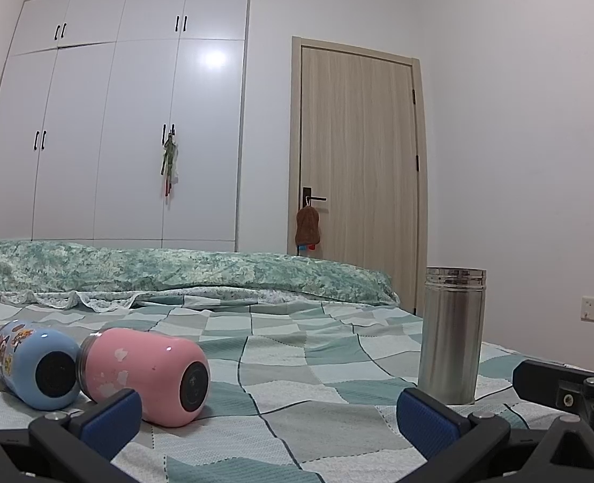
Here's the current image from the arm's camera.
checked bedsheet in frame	Yep
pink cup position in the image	(145, 374)
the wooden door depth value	2.448 m
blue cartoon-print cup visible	Yep
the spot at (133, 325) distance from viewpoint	0.718 m
